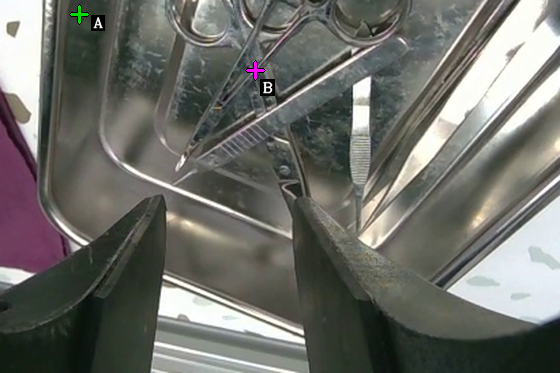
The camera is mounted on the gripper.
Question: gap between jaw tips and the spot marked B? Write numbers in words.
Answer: Sixty-eight millimetres

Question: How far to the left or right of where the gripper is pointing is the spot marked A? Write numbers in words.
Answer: Fifty-eight millimetres to the left

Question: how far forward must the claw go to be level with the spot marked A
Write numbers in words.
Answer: Ninety millimetres

